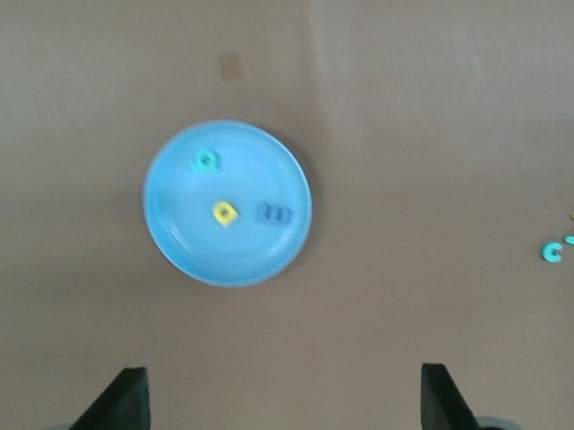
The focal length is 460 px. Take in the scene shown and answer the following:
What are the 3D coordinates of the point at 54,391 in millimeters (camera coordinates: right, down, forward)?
(-313, 237, 645)

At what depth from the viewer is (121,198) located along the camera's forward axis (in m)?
0.583

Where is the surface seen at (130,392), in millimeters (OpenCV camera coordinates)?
(-46, 52, 140)

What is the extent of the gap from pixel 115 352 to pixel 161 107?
1.072ft

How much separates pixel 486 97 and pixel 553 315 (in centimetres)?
29.6

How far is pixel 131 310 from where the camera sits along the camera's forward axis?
0.614 meters

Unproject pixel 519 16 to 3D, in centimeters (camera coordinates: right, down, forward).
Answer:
(27.0, -23.1, 50.8)

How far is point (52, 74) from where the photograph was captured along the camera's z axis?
557 mm

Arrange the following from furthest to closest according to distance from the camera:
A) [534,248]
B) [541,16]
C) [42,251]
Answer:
[42,251] → [534,248] → [541,16]

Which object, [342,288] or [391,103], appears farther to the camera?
[342,288]

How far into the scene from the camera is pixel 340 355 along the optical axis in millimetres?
609

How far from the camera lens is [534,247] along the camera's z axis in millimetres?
563

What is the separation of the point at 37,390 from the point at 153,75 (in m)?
0.450

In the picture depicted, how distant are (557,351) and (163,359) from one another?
52.2 centimetres

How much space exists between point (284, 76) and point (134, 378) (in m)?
0.451

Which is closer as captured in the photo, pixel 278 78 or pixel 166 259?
pixel 278 78

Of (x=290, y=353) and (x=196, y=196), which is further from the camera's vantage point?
(x=290, y=353)

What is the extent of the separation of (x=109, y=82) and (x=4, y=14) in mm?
141

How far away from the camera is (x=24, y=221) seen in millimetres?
598

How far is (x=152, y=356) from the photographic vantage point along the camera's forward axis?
2.053 ft

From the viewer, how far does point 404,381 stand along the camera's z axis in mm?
611

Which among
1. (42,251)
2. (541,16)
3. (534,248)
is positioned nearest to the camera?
(541,16)

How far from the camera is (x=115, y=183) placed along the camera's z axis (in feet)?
1.903
